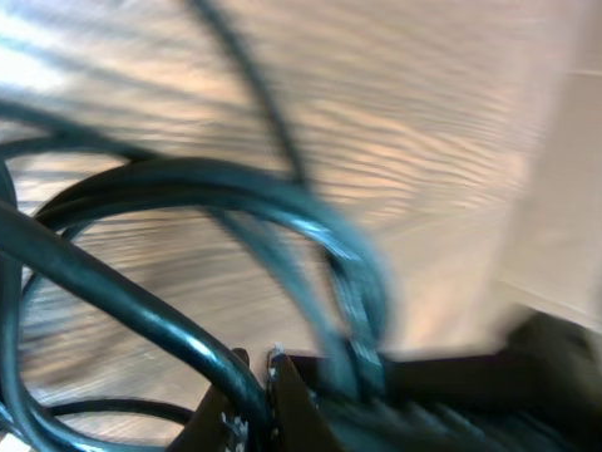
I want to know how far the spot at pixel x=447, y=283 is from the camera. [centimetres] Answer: around 56.0 cm
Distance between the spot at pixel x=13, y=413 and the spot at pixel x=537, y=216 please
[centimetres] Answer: around 84.3 cm
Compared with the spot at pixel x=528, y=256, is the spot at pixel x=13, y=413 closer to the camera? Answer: yes
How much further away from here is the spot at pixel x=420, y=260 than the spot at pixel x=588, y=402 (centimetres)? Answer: around 31.2 cm
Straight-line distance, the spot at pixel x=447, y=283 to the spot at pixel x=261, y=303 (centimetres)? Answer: around 40.1 cm
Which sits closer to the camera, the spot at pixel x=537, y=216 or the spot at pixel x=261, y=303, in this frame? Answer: the spot at pixel x=261, y=303
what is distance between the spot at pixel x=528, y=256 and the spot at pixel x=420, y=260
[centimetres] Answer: around 47.3 cm
